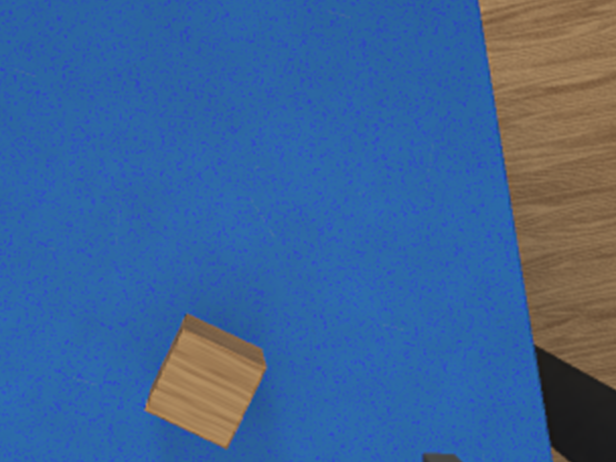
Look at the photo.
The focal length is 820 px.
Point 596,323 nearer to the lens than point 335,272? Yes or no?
No.
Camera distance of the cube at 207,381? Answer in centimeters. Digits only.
39.7
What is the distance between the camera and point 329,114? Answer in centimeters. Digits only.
43.9
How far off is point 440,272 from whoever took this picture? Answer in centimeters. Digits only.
45.2
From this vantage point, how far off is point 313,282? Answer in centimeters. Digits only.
44.5
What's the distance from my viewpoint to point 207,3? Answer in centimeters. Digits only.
42.7
